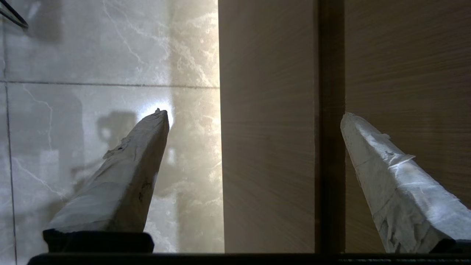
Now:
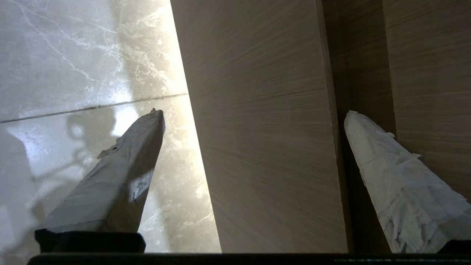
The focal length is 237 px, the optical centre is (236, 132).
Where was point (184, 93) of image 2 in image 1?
[215, 87]
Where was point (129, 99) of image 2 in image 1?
[168, 84]
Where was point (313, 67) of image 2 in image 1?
[305, 43]
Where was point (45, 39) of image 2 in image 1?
[114, 25]
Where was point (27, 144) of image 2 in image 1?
[84, 104]
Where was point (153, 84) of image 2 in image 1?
[190, 75]
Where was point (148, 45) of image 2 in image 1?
[191, 42]
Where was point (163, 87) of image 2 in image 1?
[198, 79]
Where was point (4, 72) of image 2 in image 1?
[80, 46]
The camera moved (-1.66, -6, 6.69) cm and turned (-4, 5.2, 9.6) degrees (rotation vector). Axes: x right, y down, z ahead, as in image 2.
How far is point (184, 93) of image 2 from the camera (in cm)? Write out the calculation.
Match in image 1: (215, 87)
Lens distortion: small
With the camera's turn undone = (215, 87) rotated by (4, -5.2, -9.6) degrees = (184, 75)
Shift in y = 75 - 93 = -18 px
Pixels from centre = 75 - 132 = -57 px
Depth = (focal length * move down - pixels from centre * move ahead) / shift = (237 * (-6) - (-57) * 6.69) / (-18) = (-1422 - (-381.33)) / (-18) = -1040.67 / (-18) = 57.8 cm
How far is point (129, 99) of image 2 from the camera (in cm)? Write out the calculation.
Match in image 1: (168, 84)
Lens distortion: small
With the camera's turn undone = (168, 84) rotated by (4, -5.2, -9.6) degrees = (134, 79)
Shift in y = 79 - 99 = -20 px
Pixels from centre = 79 - 132 = -53 px
Depth = (focal length * move down - pixels from centre * move ahead) / shift = (237 * (-6) - (-53) * 6.69) / (-20) = (-1422 - (-354.57)) / (-20) = -1067.43 / (-20) = 53.4 cm
